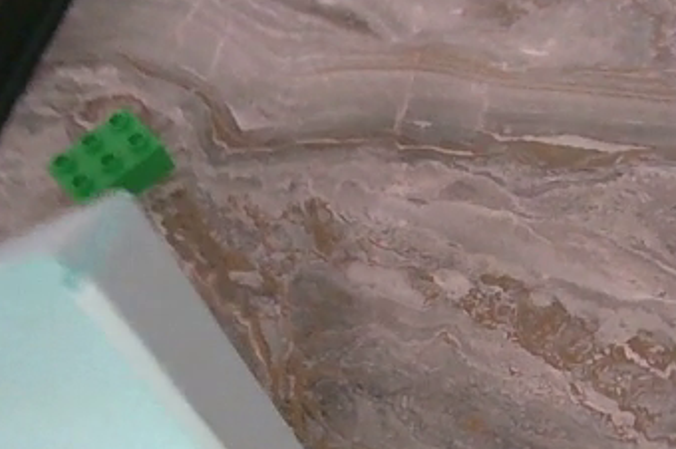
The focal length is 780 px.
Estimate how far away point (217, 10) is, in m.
0.420
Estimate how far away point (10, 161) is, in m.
0.391
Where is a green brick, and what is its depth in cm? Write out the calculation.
Pixel: (110, 151)
Edges: (71, 196), (154, 134)
Span in the image = sqrt((154 - 71)**2 + (196 - 134)**2) = 104 px
Physical span ~ 4.8 cm
Depth = focal length * physical span / span in the image = 780 * 4.8 / 104 = 36.0 cm
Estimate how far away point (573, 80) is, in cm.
38.5
